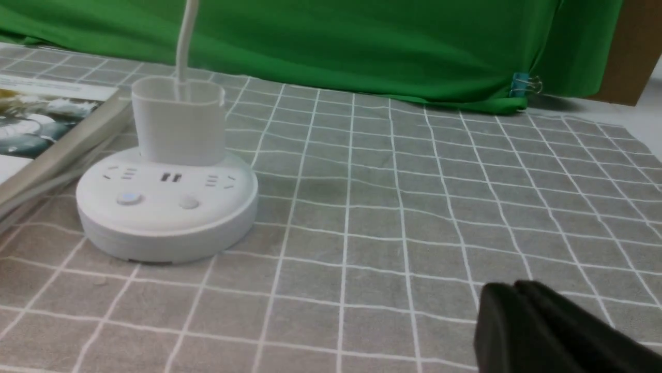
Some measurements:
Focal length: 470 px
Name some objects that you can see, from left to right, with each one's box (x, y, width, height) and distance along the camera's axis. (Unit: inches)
1. green cloth: [0, 0, 622, 113], 26.9 in
2. magazine: [0, 75, 131, 130], 16.0 in
3. white desk lamp base: [77, 148, 181, 116], 13.4 in
4. teal binder clip: [509, 73, 34, 24], 27.1 in
5. brown cardboard box: [588, 0, 74, 106], 29.0 in

